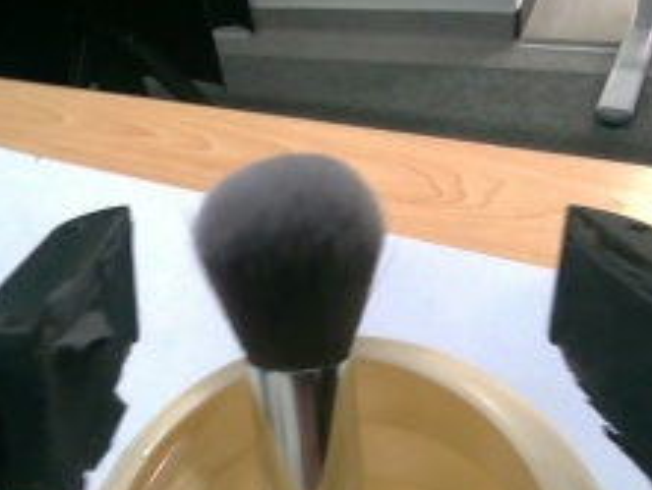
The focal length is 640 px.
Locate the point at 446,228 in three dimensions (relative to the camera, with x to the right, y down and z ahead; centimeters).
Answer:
(5.9, -0.8, 32.2)

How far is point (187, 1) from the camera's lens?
4.266ft

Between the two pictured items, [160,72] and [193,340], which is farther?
[160,72]

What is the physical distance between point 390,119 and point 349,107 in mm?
119

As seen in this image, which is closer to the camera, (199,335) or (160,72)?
(199,335)

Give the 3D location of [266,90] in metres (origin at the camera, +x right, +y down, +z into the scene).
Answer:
(-0.153, -0.399, 1.633)

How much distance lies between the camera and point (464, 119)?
142.3cm

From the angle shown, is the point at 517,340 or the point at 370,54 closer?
the point at 517,340

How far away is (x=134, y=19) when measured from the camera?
4.548 feet

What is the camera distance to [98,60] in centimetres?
142.3

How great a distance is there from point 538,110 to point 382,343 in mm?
1375

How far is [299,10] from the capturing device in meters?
1.78

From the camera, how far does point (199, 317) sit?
282 mm

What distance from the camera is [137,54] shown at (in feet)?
4.66

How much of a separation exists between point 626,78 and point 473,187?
120.8cm

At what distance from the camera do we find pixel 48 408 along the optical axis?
67 mm

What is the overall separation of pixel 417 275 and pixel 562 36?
4.977 ft

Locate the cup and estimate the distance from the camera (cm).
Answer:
[532,456], 11.4 cm
